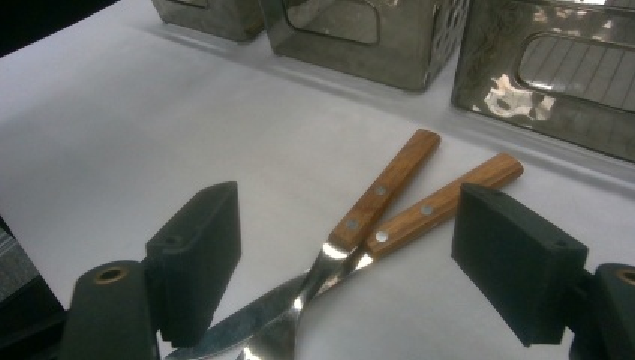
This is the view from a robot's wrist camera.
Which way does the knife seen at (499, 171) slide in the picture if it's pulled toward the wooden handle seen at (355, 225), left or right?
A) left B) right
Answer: A)
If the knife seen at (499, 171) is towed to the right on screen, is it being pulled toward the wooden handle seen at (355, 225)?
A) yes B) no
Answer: B)
